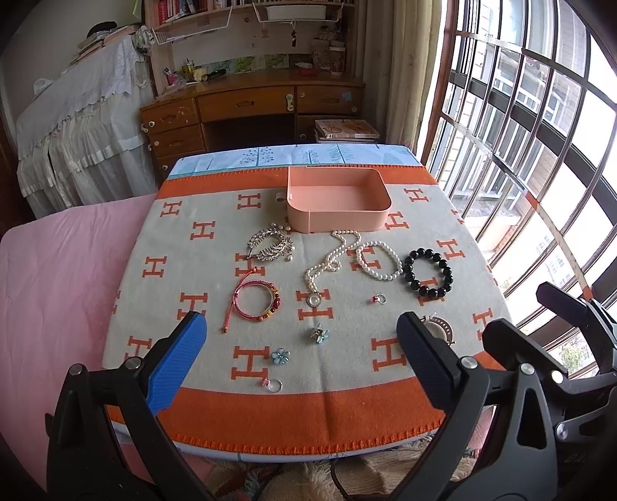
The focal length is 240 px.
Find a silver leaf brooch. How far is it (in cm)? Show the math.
Pixel: (270, 245)
Edge pixels: (248, 242), (292, 242)
Span in the image = 292 - 248 = 44 px
Real span ≈ 7.3 cm
Depth = focal length × real span / span in the image = 240 × 7.3 / 44 = 39.8 cm
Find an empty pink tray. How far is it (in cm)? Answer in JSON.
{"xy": [304, 219], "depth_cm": 37.4}
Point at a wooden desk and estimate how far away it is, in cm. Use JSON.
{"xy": [251, 103], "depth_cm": 101.3}
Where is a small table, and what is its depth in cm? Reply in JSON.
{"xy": [216, 161], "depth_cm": 56.3}
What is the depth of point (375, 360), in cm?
26.1
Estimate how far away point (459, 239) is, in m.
0.387
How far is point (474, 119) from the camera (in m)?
0.629
